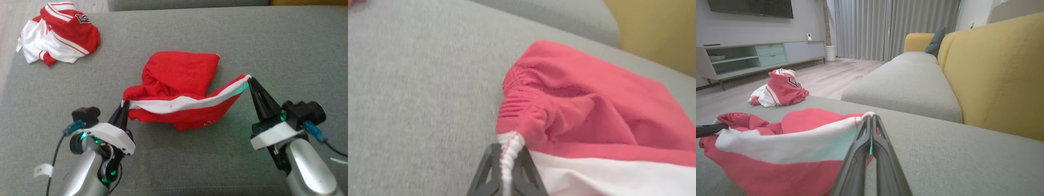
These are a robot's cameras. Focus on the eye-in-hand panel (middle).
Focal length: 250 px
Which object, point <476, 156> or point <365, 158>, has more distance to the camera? That's point <476, 156>.
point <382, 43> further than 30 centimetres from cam no
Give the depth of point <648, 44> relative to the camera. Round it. It's roughly 67 centimetres from the lens.
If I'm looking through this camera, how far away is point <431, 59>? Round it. About 22 centimetres.
